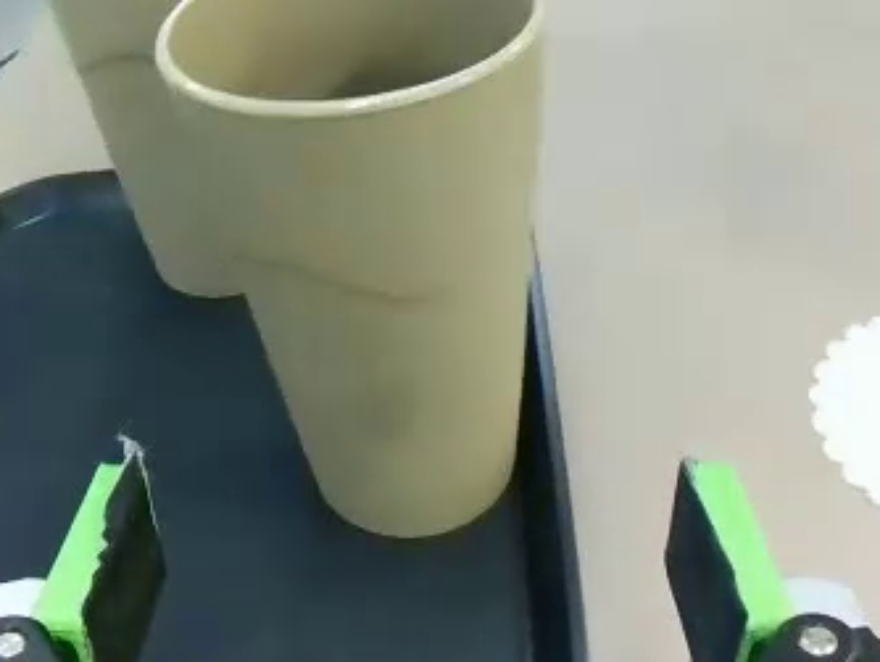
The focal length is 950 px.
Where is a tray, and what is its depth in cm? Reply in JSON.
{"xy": [330, 655], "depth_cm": 24.8}
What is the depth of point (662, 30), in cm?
51.3
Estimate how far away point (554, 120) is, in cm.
45.2
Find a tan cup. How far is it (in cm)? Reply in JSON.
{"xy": [383, 233], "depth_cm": 19.2}
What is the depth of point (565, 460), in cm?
27.7
